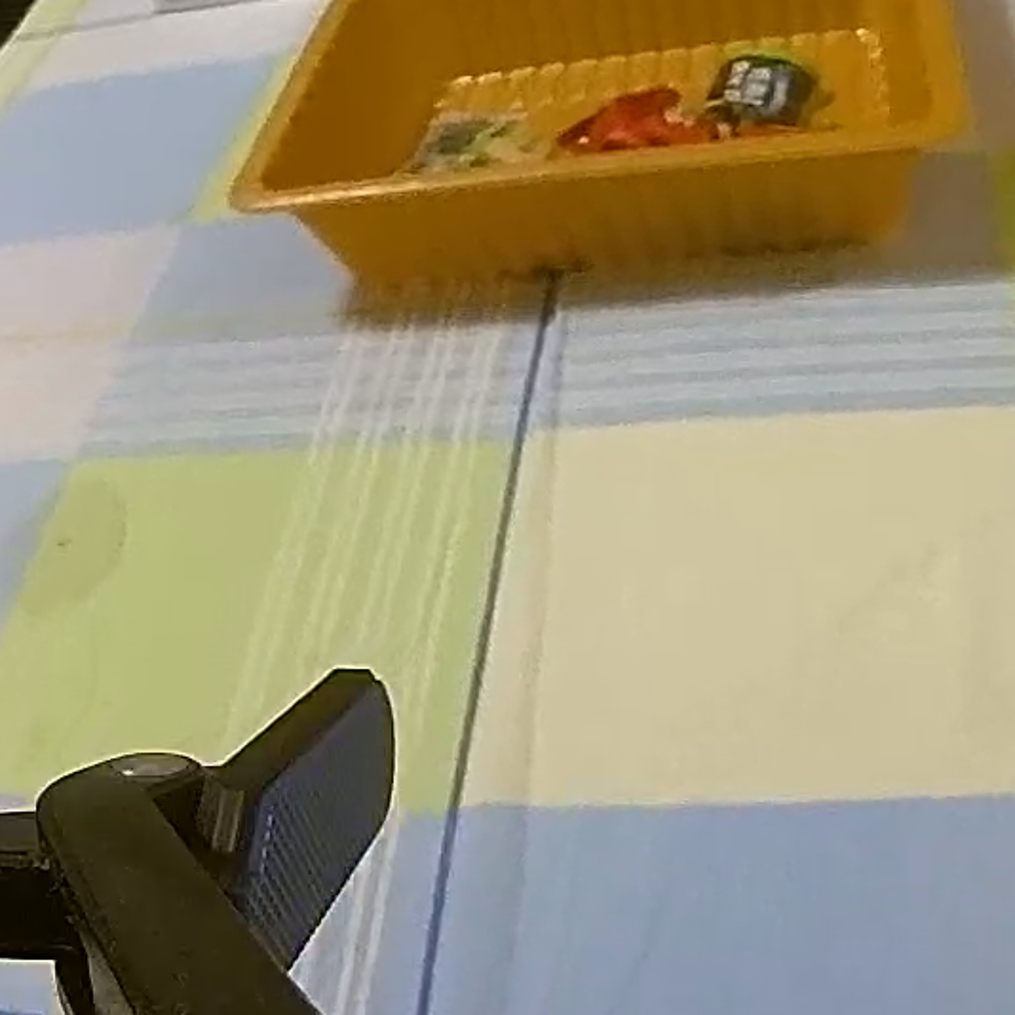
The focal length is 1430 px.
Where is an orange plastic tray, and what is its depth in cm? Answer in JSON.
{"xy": [544, 23], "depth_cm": 65.5}
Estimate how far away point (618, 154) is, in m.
0.49
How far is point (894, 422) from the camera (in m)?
0.46
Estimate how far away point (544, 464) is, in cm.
47.2
